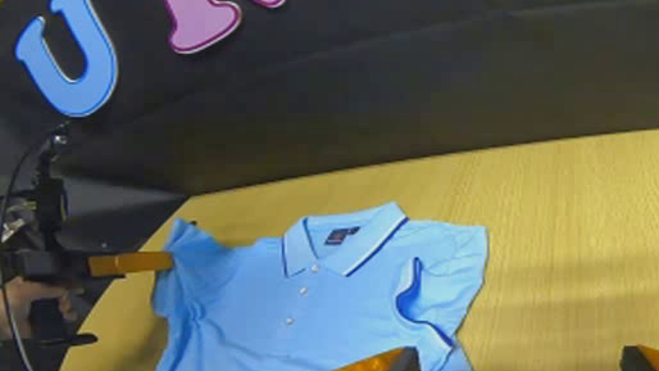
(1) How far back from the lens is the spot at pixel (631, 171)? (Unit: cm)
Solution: 33.5
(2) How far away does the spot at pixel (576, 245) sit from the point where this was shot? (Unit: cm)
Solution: 29.5
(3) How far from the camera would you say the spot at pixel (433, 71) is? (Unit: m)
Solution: 0.456
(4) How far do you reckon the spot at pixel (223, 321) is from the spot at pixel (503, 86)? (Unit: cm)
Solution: 50.5
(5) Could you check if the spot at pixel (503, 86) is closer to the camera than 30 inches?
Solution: yes
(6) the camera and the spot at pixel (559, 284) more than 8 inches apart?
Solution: yes
